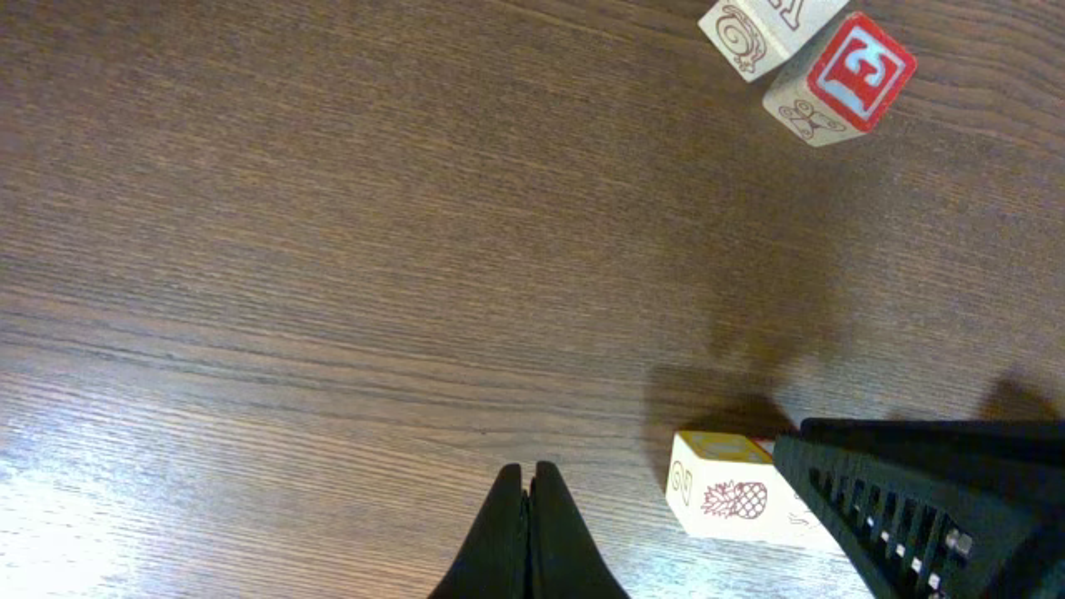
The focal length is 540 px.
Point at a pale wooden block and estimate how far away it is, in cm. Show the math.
Pixel: (829, 97)
Opposite edges: (803, 51), (880, 117)
Apparent size = √((880 - 803)² + (117 - 51)²) = 101 px
True size ≈ 3.5 cm
Distance from the camera = focal length × true size / apparent size = 540 × 3.5 / 101 = 18.7 cm
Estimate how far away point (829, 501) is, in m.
0.17
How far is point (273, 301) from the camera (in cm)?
20.7
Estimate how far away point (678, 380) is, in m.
0.22
